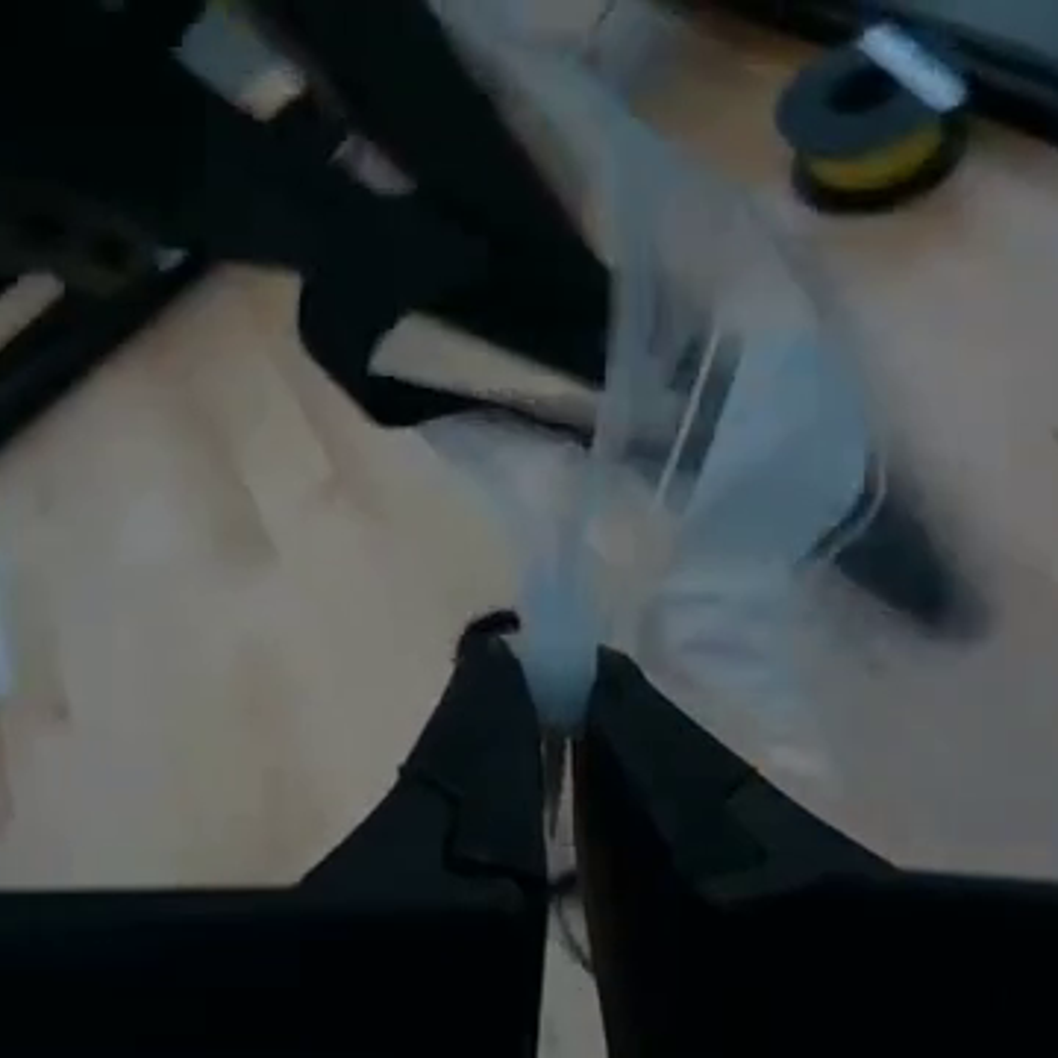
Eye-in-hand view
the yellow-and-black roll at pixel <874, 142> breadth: 6.9 cm
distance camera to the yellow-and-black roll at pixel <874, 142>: 35.6 cm
